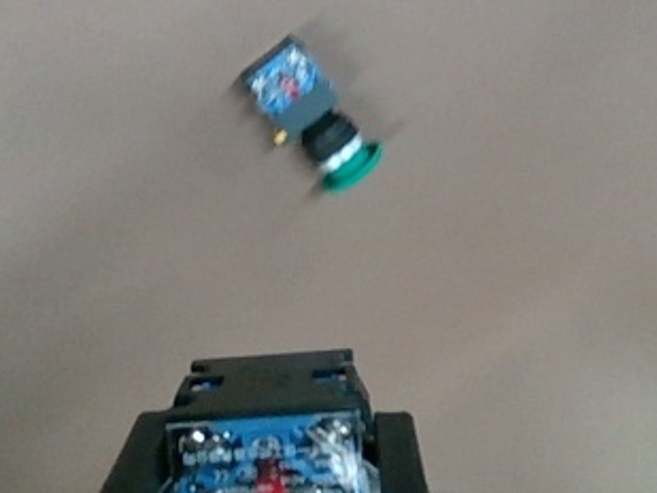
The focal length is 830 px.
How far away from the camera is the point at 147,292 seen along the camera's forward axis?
45.7 cm

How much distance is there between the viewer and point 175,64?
16.29 inches

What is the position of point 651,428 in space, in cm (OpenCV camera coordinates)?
(21.2, 11.8, 55.2)

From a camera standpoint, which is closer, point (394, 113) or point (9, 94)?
point (9, 94)

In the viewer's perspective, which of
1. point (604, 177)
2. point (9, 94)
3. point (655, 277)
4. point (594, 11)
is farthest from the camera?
point (655, 277)

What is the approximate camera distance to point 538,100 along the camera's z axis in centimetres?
45.4

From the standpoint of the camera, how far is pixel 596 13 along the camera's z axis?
1.446 ft

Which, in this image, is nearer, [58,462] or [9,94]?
[9,94]

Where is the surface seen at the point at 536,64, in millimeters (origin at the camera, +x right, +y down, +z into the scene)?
(115, -101, 446)

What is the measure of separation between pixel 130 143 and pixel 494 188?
0.667 feet

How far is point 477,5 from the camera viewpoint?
1.404 feet

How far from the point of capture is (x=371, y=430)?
15.0 cm

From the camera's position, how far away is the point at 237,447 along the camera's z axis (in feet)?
0.47

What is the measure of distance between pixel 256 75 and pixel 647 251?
0.875 ft

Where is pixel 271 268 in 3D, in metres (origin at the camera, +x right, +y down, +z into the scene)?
(-0.032, 0.011, 0.464)

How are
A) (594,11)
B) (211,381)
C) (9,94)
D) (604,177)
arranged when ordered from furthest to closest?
(604,177)
(594,11)
(9,94)
(211,381)

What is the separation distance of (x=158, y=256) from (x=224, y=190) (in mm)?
51

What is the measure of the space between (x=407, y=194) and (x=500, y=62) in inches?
3.51

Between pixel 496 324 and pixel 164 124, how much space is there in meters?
0.23

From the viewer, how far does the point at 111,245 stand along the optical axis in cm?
44.4

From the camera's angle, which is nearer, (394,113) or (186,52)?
(186,52)

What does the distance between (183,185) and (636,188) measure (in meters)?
0.26

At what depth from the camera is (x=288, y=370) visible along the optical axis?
0.16m
